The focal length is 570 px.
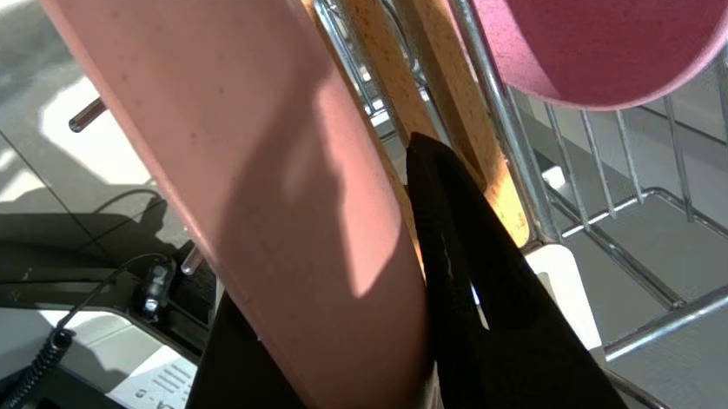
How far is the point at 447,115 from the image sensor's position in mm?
186

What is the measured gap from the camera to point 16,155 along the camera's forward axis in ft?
2.316

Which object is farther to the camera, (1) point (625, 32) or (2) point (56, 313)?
(2) point (56, 313)

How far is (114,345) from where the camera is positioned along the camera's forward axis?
567 mm

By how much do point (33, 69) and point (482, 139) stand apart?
2.214 feet

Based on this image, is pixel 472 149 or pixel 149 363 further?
pixel 149 363

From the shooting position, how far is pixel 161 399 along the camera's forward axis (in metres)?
0.611

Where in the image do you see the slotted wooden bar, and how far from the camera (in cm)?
[361,12], 16.5 cm

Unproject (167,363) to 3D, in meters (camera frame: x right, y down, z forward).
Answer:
(-0.212, 0.170, 0.589)

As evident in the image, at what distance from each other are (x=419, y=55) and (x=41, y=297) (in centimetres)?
53.7

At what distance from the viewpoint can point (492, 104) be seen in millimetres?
174

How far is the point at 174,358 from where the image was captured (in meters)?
0.588

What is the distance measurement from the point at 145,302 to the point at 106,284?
4.5 centimetres

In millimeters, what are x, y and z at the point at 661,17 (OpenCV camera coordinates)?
(79, -50, 156)

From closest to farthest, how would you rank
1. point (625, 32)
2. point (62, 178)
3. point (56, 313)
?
1. point (625, 32)
2. point (56, 313)
3. point (62, 178)

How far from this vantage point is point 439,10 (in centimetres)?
16.6

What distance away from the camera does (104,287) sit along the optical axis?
0.573m

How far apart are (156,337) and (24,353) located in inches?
5.44
